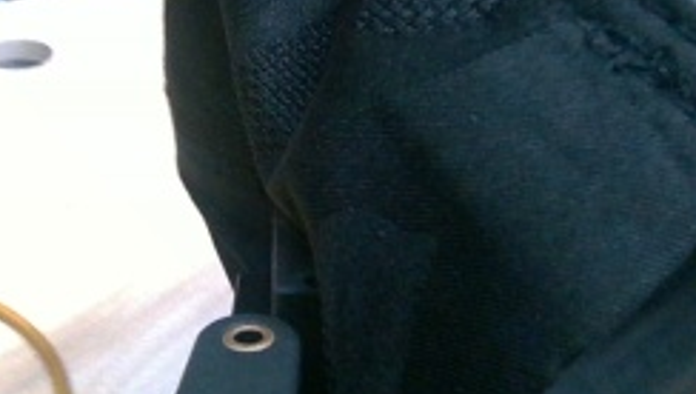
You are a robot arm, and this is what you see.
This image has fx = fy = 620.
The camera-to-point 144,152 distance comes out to thirty-seven centimetres.
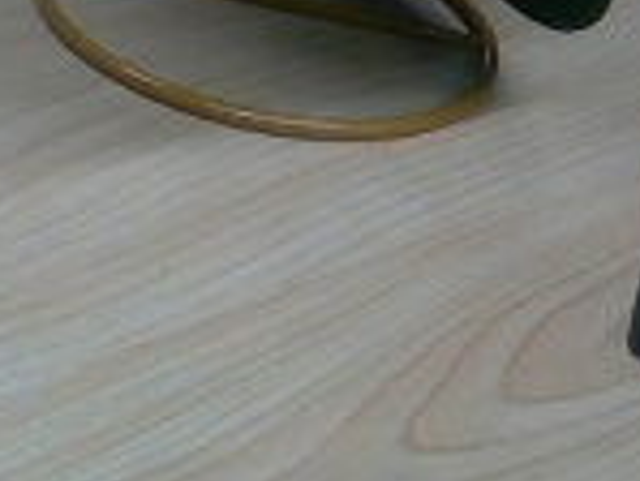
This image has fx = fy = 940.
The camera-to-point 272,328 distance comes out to twenty-one centimetres.
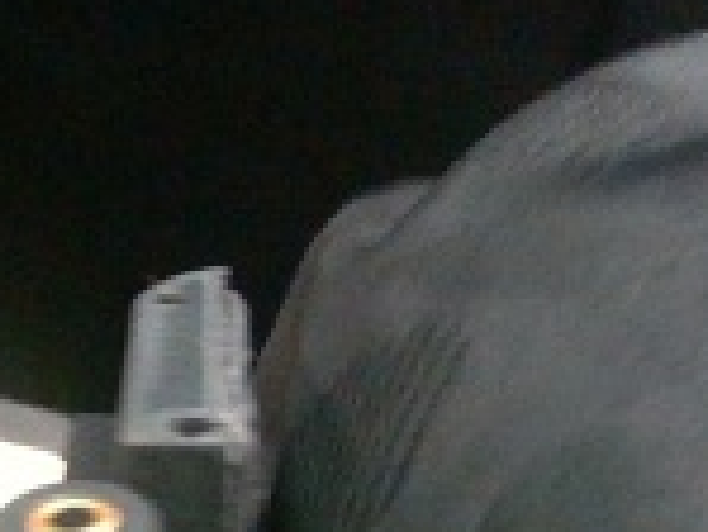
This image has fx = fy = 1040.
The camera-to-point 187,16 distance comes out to one hundred thirty-four centimetres.
